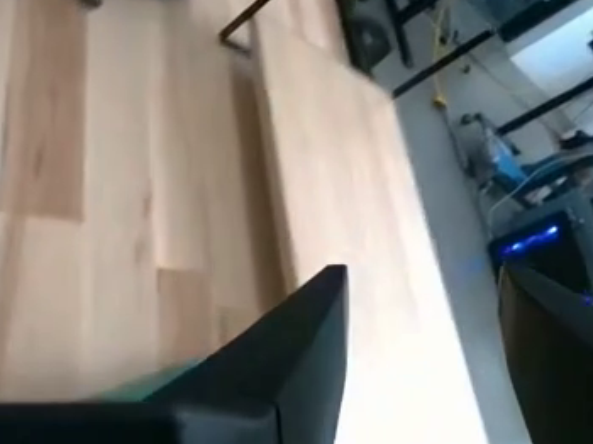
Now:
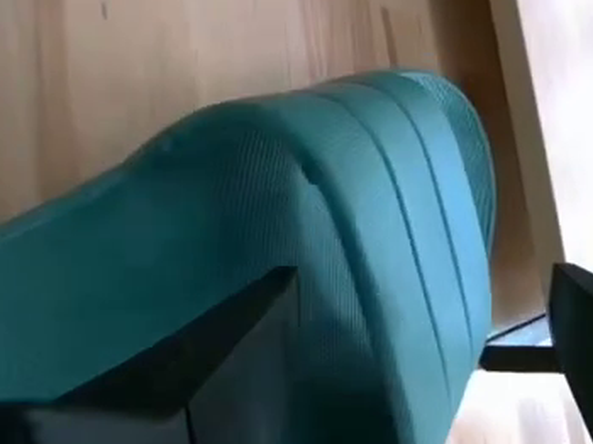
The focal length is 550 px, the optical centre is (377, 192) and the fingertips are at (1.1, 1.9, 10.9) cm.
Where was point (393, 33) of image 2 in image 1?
[227, 325]
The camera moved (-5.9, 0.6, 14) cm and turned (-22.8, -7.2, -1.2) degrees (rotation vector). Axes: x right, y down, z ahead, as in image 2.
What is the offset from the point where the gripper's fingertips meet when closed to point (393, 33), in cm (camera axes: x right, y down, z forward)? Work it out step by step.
Match in image 1: (227, 325)
Lens distortion: small
Corrected for the turn = (227, 325) rotated by (22.8, 7.2, 1.2) degrees = (301, 100)
Disparity in x = 301 − 393 = -92 px
Pixels from centre = 301 − 377 = -76 px
Depth = (focal length × move right − pixels from centre × move ahead) / disparity = (550 × (-5.9) − (-76) × 14) / (-92) = (-3245 − (-1064)) / (-92) = -2181 / (-92) = 23.7 cm
Right of the camera = (x − centre x) × depth / focal length = (393 − 377) × 23.7 / 550 = 0.7 cm
Down from the camera = (y − centre y) × depth / focal length = (33 − 192) × 23.7 / 550 = -6.9 cm
From the fingertips = (right, down, depth) − fingertips = (0.7, -6.9, 23.7) − (1.1, 1.9, 10.9) = (-0.4, -8.8, 12.8) cm
Between the fingers? no
